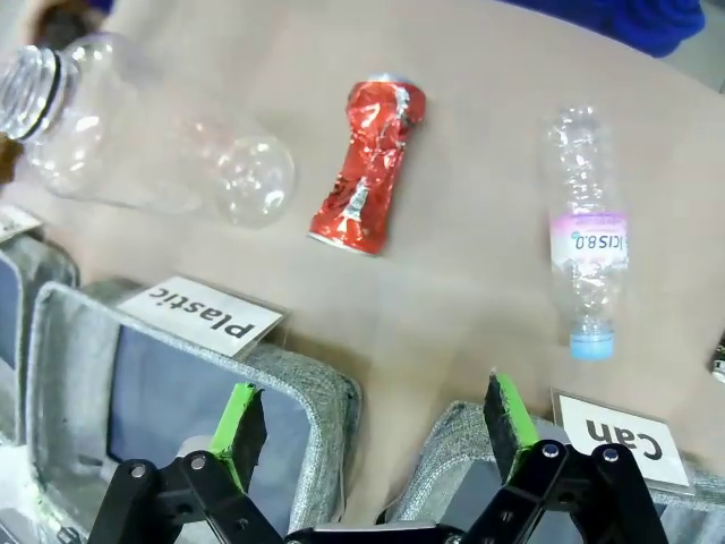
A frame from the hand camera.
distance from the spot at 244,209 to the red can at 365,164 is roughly 0.112 m
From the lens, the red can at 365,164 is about 0.269 m away.
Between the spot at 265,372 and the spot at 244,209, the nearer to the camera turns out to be the spot at 265,372.
